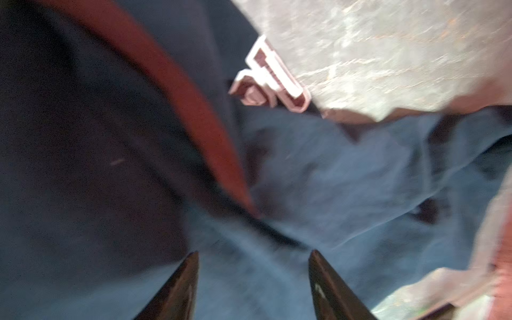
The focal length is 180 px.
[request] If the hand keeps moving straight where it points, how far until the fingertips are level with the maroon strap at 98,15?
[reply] 4 cm
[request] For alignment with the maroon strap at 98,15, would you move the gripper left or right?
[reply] left
